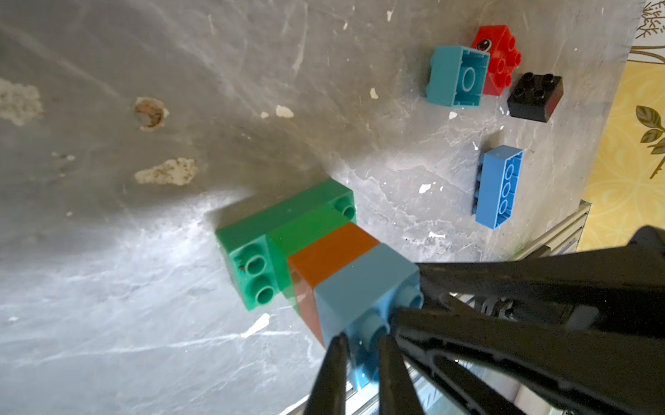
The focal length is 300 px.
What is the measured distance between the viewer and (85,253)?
115 mm

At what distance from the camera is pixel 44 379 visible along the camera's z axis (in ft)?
0.406

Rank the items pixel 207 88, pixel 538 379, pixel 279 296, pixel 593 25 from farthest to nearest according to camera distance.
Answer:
pixel 593 25 > pixel 279 296 > pixel 207 88 > pixel 538 379

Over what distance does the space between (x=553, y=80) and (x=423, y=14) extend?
0.144m

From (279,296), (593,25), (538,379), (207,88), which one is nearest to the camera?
(538,379)

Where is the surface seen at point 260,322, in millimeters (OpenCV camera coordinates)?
(-38, 57, 173)

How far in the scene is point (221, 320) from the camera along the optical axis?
0.158 metres

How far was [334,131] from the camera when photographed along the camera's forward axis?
156 millimetres

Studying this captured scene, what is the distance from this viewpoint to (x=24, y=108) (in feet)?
0.305

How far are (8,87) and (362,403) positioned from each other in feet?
0.919

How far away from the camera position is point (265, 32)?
0.120 metres

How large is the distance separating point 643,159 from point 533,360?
64.0cm

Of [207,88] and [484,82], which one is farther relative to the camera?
[484,82]

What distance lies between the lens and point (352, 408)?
25.8cm

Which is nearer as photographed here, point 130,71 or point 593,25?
point 130,71

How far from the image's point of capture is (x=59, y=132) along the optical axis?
9.9cm

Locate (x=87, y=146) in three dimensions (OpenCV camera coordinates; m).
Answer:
(-0.079, -0.019, 0.104)

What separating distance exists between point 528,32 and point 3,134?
0.319 m

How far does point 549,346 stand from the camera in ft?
0.306

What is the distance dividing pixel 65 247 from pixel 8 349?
36 millimetres

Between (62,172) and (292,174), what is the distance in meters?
0.082

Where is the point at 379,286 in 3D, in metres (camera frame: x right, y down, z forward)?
(0.017, 0.025, 0.105)

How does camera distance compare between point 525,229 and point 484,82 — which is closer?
point 484,82
